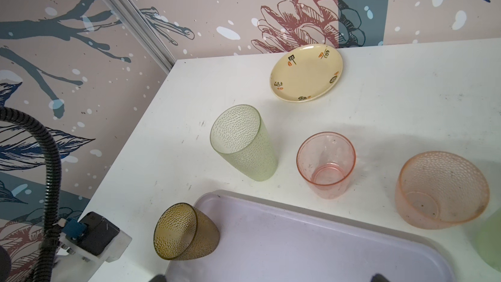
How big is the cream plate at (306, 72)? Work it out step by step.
Real span ~ 15.1 cm
Edge pixels: (272, 90), (340, 55)
Apparent span = sqrt((340 - 272)**2 + (90 - 55)**2) = 76 px
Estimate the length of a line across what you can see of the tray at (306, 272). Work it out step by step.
Real span ~ 40.5 cm
Edge pixels: (166, 272), (452, 272)
Apparent span = 452 - 166 = 286 px
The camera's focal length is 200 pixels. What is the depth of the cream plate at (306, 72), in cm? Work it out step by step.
Depth = focal length * real span / apparent span = 200 * 15.1 / 76 = 39.7 cm
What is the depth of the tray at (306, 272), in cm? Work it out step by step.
Depth = focal length * real span / apparent span = 200 * 40.5 / 286 = 28.3 cm
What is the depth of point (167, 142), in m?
0.499
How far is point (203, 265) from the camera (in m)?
0.334
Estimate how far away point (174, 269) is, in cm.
34.8
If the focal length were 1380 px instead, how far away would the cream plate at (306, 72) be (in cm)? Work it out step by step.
Depth = focal length * real span / apparent span = 1380 * 15.1 / 76 = 274.2 cm
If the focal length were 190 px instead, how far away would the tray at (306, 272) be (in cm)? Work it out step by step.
Depth = focal length * real span / apparent span = 190 * 40.5 / 286 = 26.9 cm
